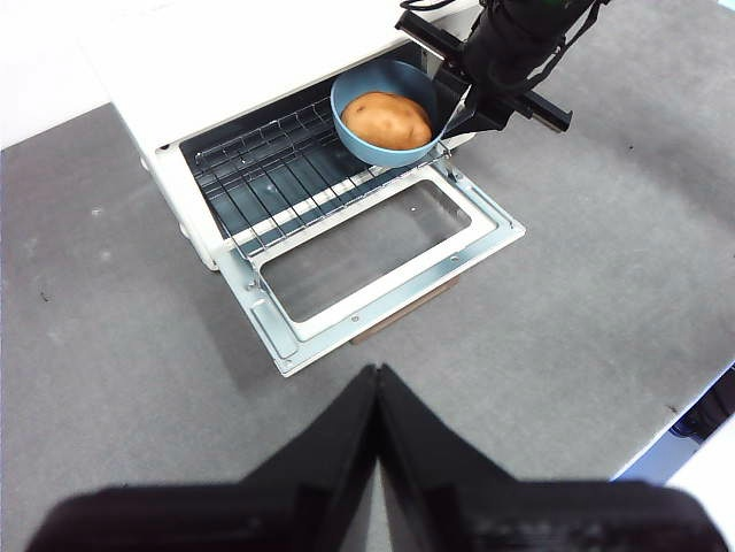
Query: Is the potato at x=388, y=121 less than 1 m away from the gripper tips or not? True or false?
Result: True.
